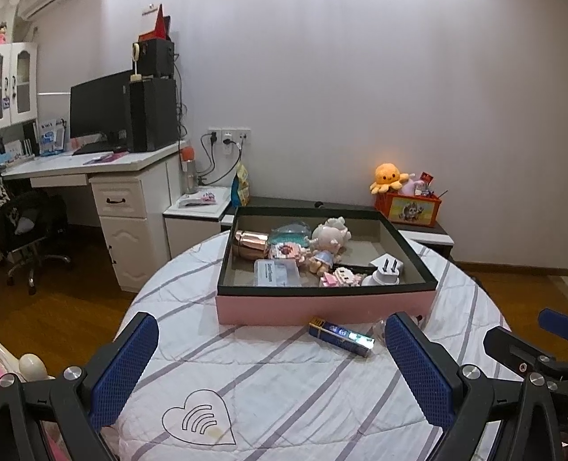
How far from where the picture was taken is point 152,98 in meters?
1.084

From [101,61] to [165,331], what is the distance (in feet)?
6.168

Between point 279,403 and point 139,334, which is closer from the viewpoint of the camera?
point 139,334

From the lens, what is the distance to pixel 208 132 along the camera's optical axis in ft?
4.719

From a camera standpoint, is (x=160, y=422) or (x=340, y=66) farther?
(x=340, y=66)

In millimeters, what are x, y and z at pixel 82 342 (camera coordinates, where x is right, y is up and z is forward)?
(-944, -531, 956)

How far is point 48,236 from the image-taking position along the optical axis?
1243mm

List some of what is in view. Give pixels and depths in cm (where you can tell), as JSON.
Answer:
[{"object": "copper bottle", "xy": [249, 244], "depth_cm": 41.6}, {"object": "white plug", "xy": [387, 274], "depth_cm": 32.7}, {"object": "clear case", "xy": [278, 274]}, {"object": "orange toy box", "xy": [411, 207], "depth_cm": 130.8}, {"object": "blue rectangular stick", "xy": [340, 336], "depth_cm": 28.7}, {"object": "pink box", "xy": [320, 309], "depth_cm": 31.1}]

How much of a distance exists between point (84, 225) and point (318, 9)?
2.260 meters

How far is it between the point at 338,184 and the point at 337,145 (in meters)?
0.226

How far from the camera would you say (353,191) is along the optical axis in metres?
1.526

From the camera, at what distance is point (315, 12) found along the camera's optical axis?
1.105 metres

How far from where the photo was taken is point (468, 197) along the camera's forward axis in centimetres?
146.1

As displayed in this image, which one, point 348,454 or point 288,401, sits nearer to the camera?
point 348,454

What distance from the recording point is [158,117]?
1.168m

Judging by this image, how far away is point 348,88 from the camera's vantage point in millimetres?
1283

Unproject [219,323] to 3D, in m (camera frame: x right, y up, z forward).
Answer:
(-0.077, -0.113, 0.312)

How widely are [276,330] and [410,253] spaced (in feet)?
0.766
